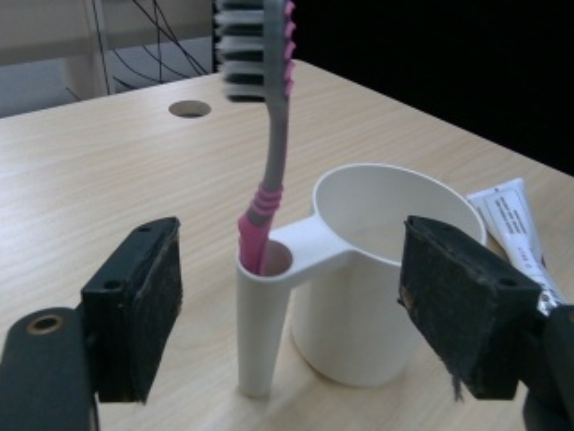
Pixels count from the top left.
(1) How far does the cup at (384,270) lie from the point of view of this shot? Round it.
Solution: 15 centimetres
(2) depth of point (86,261)
Round it.
Solution: 25 centimetres
(3) Give me the range from the camera to point (501,236). Round it.
Solution: 30 centimetres
(4) Which is the closer of the two, point (165,38) or point (248,324)?
Solution: point (248,324)
(5) What is the Euclidean distance between the cup at (384,270) and point (86,261)? Round it.
Solution: 20 centimetres
